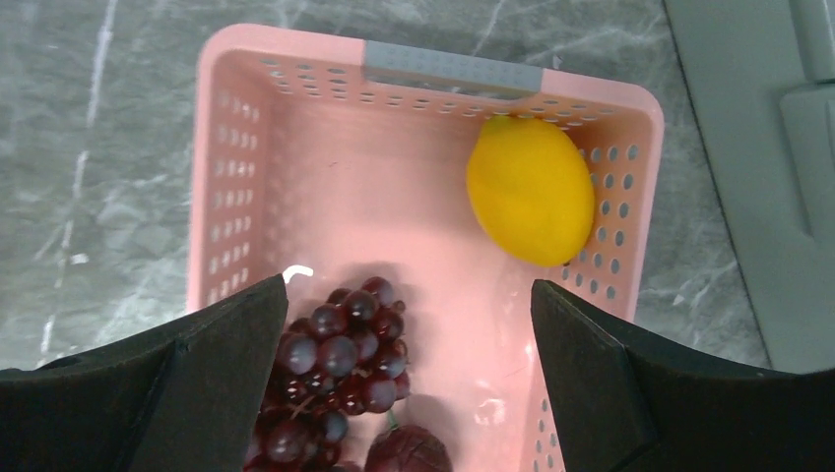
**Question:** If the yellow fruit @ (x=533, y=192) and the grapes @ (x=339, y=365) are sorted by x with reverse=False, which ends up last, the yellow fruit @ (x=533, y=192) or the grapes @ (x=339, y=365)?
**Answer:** the yellow fruit

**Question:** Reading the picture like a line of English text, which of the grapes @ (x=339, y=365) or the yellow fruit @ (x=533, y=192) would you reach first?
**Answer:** the grapes

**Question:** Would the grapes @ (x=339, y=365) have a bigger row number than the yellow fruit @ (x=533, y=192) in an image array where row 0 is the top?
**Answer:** yes

